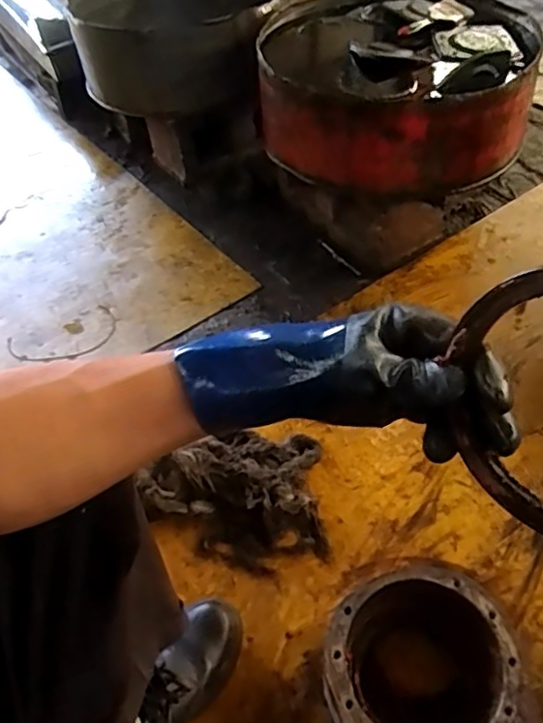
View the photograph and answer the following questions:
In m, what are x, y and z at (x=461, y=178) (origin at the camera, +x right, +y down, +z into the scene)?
(0.348, -0.336, 1.080)

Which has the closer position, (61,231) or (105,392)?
(105,392)

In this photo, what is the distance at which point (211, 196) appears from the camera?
4.672ft

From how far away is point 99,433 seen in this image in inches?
15.36

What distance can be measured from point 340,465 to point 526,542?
0.290m

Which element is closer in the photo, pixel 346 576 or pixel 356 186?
pixel 346 576

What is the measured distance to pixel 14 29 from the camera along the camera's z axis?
1.580 m

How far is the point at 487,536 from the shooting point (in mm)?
868

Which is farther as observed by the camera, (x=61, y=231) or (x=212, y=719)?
(x=61, y=231)

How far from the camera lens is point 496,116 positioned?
3.277 ft

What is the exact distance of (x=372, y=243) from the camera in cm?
121.5

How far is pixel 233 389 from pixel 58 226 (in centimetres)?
112.3

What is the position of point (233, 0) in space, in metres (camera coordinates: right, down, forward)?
(-0.093, -0.889, 1.458)

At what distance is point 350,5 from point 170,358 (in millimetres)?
1134

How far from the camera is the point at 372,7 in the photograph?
1.215 metres

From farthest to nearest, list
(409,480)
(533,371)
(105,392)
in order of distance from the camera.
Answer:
(533,371), (409,480), (105,392)

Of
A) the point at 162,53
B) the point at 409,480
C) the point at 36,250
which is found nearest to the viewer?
the point at 409,480

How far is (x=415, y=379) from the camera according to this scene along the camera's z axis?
36.0 centimetres

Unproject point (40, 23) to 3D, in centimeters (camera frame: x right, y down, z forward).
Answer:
(-67.0, -98.0, 174.1)

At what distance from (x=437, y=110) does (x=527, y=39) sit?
363 mm

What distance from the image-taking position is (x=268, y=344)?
1.301 ft

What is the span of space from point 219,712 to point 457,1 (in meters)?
1.285

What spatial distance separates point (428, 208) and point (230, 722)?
0.960 m
